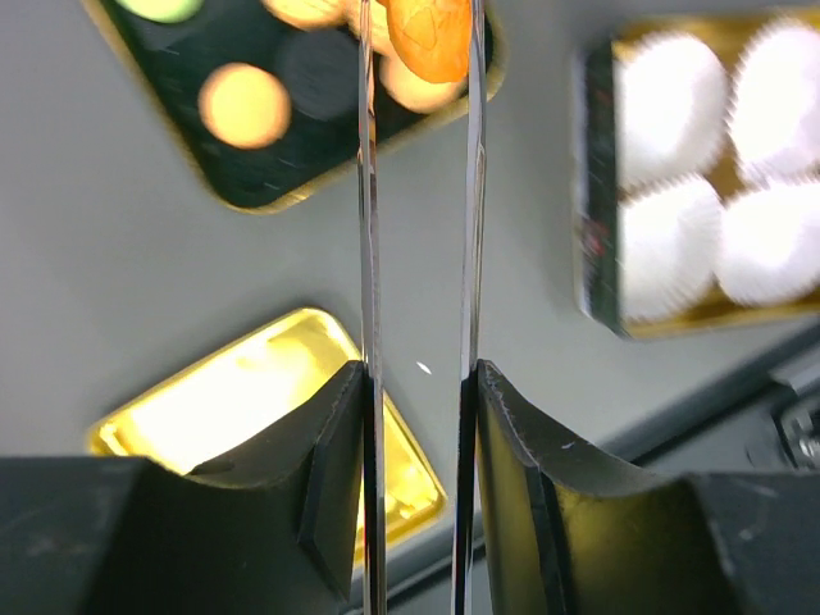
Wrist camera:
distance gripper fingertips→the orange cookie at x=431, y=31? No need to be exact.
Roughly 0.13 metres

